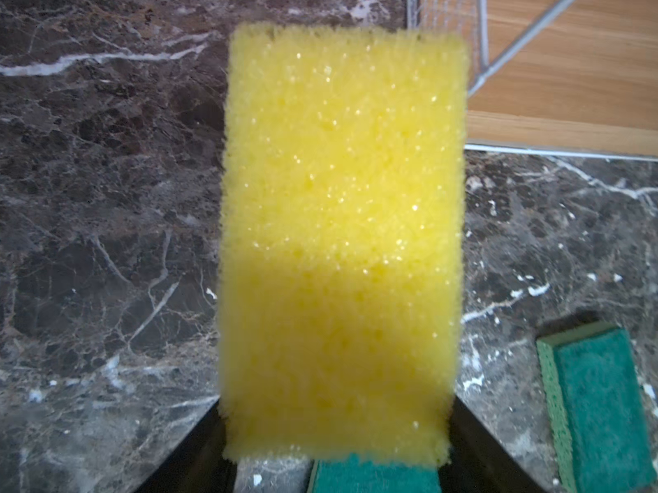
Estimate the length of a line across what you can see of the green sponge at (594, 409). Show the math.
Physical size ≈ 7.4 cm
Opposite edges: (550, 418), (641, 401)
Size in pixels = √((641 − 550)² + (418 − 401)²) = 93 px
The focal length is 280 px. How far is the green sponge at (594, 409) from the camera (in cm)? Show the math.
Depth = focal length × physical size / size in pixels = 280 × 7.4 / 93 = 22.3 cm
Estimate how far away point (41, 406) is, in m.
0.170
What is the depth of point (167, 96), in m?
0.196
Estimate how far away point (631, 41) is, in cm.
25.9
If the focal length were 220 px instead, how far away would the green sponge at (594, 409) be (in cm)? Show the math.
Depth = focal length × physical size / size in pixels = 220 × 7.4 / 93 = 17.5 cm
